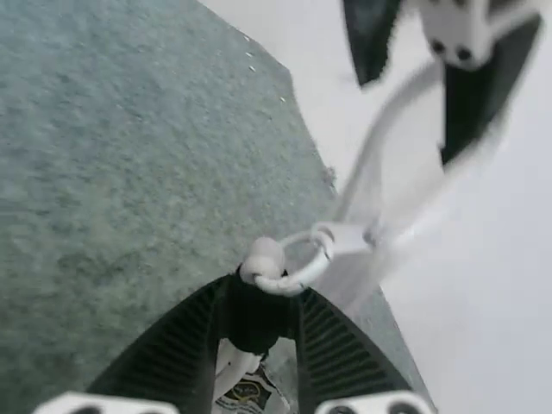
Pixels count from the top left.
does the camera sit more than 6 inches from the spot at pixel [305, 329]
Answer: no
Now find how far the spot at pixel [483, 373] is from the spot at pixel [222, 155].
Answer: approx. 343 millimeters
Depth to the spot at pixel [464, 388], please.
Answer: approx. 408 millimeters
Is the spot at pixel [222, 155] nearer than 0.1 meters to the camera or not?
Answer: no
